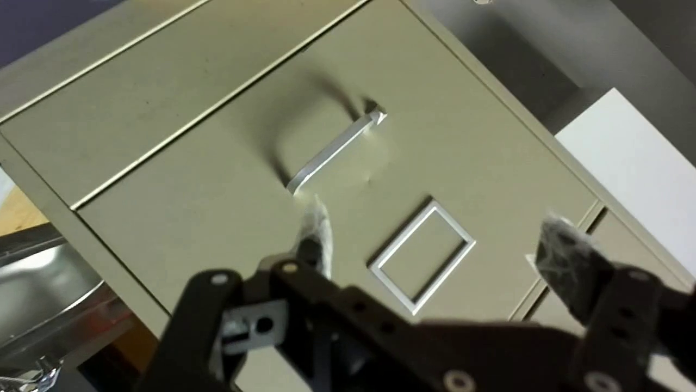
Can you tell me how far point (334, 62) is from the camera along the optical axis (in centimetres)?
39.6

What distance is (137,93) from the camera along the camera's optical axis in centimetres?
34.4

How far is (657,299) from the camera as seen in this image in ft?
0.320

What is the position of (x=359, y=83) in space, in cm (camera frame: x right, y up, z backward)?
(0.9, 11.4, -39.7)

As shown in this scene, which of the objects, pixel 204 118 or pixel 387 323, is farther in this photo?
pixel 204 118

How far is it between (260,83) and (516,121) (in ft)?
0.884

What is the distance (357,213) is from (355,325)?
278 mm

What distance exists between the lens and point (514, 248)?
0.390 m

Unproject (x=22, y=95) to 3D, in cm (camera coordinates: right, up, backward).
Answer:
(-26.6, 8.3, -32.4)

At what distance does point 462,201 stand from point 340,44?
19.9 cm

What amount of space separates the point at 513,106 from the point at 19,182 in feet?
1.499

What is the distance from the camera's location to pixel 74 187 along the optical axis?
31.6 cm

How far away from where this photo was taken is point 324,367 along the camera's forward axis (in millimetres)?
101

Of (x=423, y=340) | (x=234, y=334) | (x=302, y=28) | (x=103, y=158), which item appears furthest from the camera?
(x=302, y=28)

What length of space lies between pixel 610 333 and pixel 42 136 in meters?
0.390

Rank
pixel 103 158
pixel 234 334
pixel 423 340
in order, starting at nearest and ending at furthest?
pixel 423 340
pixel 234 334
pixel 103 158

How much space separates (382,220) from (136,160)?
0.710ft

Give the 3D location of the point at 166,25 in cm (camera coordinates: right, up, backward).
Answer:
(-16.8, 15.8, -36.5)

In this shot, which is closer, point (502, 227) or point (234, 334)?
point (234, 334)

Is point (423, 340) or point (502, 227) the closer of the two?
point (423, 340)

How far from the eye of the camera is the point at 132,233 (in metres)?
0.317

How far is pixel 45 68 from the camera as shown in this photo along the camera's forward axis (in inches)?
13.08

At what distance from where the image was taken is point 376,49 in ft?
1.348
